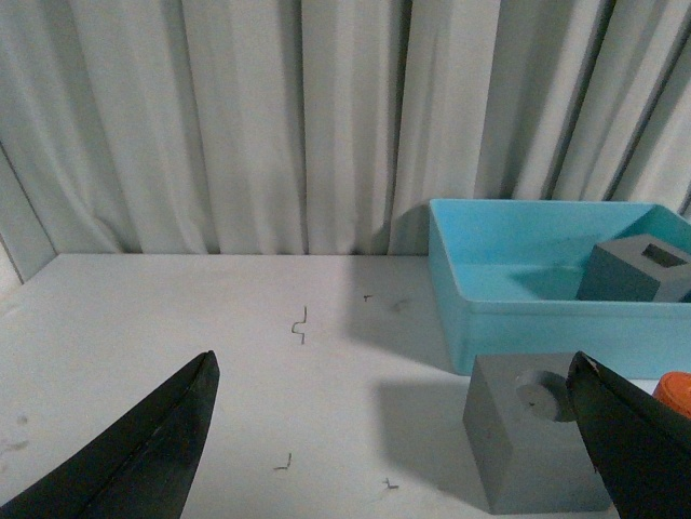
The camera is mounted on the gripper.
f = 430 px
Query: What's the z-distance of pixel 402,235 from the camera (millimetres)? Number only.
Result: 630
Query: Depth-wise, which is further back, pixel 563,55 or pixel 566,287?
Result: pixel 566,287
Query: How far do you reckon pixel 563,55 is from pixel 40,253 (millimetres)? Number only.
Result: 748
